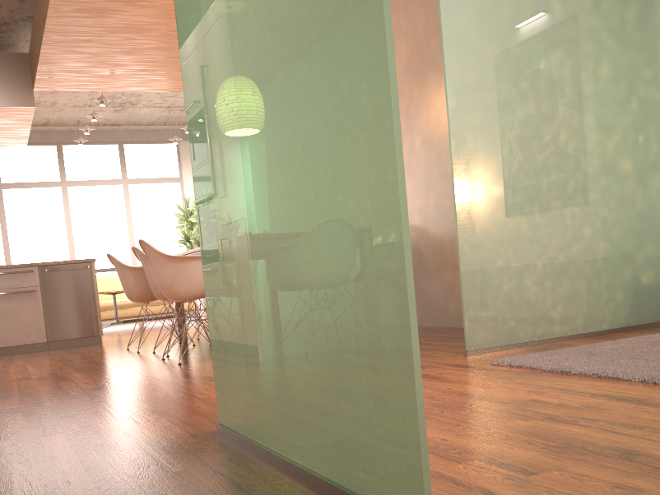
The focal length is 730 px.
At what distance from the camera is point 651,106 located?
14.8ft

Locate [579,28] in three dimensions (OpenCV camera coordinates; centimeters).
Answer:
(140, -121, 430)

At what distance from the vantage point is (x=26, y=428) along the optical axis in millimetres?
2807

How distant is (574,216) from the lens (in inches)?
165

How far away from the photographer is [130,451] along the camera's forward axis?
2224 millimetres

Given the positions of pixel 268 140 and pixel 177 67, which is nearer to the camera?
pixel 268 140

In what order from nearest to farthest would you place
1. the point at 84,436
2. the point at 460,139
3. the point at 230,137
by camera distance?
the point at 230,137 → the point at 84,436 → the point at 460,139

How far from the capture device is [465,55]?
3955 millimetres

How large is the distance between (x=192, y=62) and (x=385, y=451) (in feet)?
4.83

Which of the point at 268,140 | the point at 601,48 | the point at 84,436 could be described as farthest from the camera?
the point at 601,48

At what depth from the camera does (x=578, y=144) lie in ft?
13.9

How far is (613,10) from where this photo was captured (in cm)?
442

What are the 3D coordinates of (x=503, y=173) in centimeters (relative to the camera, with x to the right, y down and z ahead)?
(93, -39, 401)

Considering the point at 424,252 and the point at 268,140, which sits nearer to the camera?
the point at 268,140

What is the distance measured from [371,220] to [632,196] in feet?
11.4

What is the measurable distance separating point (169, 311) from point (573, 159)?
793 centimetres

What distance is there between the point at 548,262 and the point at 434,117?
2.01 meters

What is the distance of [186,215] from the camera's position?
41.1 feet

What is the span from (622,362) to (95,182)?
10.9m

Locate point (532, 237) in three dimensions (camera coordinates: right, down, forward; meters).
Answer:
(1.11, -0.05, 4.07)

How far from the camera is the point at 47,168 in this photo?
1220 cm

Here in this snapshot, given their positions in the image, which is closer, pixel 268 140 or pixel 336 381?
pixel 336 381

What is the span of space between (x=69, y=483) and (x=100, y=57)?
605cm
